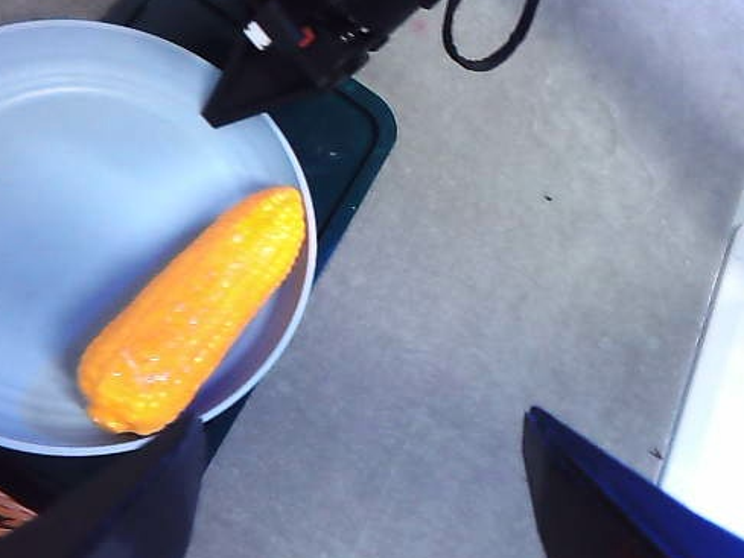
With respect to the fingers, the plate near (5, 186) is located on the left.
Relative to the gripper, the corn is on the left.
